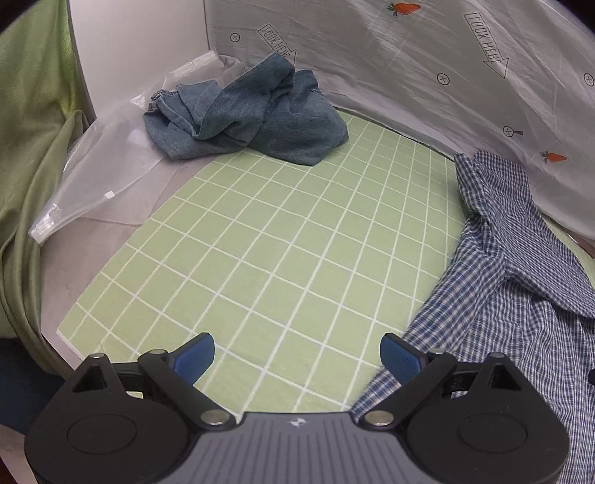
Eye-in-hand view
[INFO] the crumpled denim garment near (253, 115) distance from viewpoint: 36.4 cm
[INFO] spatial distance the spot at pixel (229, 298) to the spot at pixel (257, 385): 8.8 cm
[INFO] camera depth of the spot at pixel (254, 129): 38.1 cm
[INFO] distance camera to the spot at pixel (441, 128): 51.7 cm
